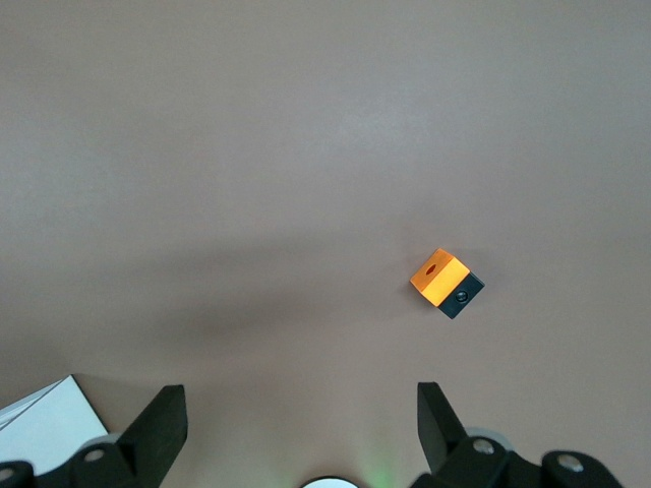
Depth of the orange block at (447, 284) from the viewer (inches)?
22.4 inches
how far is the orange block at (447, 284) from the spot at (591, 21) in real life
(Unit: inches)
17.5 inches
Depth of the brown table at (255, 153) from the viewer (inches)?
23.7 inches
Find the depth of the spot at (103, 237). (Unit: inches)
24.3 inches
